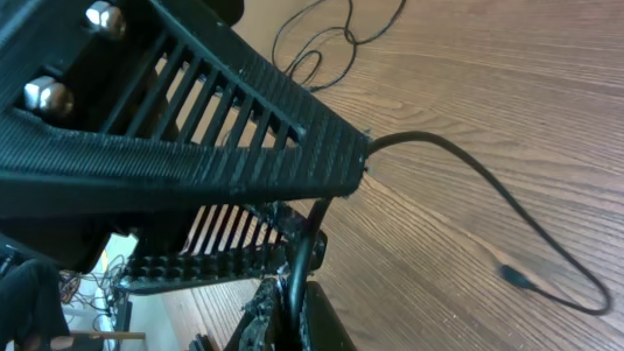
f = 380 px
Operator: What distance is there between the surface at (x=538, y=198) and the surface at (x=611, y=217)? Roughly is fine. Write numbers in words.
Robot: Six centimetres
Operator: Measure how far the surface at (x=539, y=201) and the surface at (x=6, y=15) are from each other. Roughly is fine. Write numbers in words.
Robot: Forty-five centimetres
Operator: Report the point-to-point distance between the surface at (x=523, y=104) and the surface at (x=521, y=142). Roughly is fine. Write numbers in words.
Robot: Five centimetres
Operator: How far does the surface at (x=539, y=201) lie from the point of view of this shot? Roughly is fine. Write numbers in words.
Robot: Forty centimetres
Operator: Which is nearer in depth, the surface at (x=611, y=217) or the surface at (x=81, y=208)?
Robot: The surface at (x=81, y=208)
Operator: Check whether the surface at (x=538, y=198) lies at a greater depth than the surface at (x=6, y=15). Write 1 for yes and 0 for no.
Robot: 1
